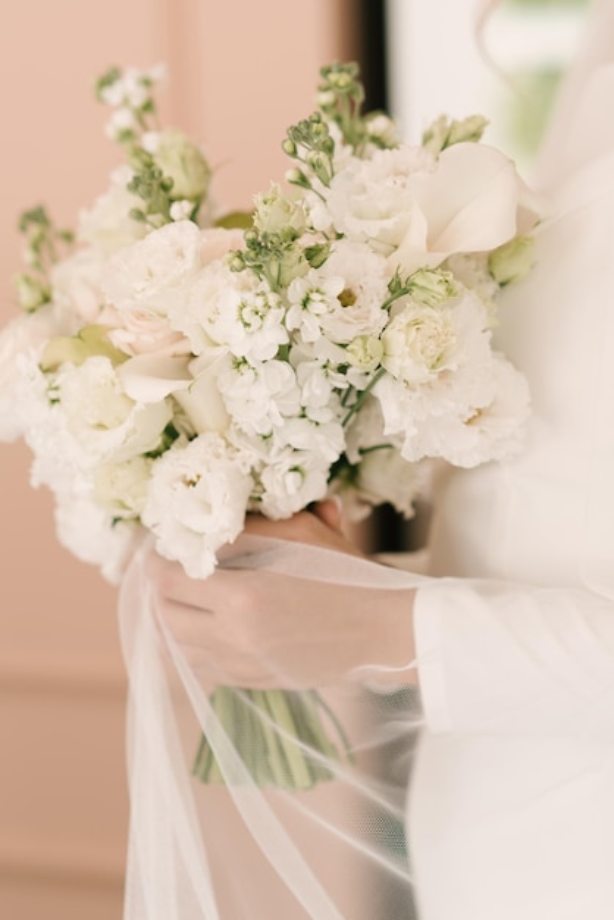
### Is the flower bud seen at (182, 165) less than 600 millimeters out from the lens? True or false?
False

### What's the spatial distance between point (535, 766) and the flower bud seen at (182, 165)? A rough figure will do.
341 millimeters

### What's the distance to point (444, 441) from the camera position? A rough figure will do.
758 millimeters

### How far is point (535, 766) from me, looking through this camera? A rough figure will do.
768 millimeters

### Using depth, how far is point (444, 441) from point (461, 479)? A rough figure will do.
75 millimeters

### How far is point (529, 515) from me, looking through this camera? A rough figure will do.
786 millimeters

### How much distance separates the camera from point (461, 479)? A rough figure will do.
830 millimeters

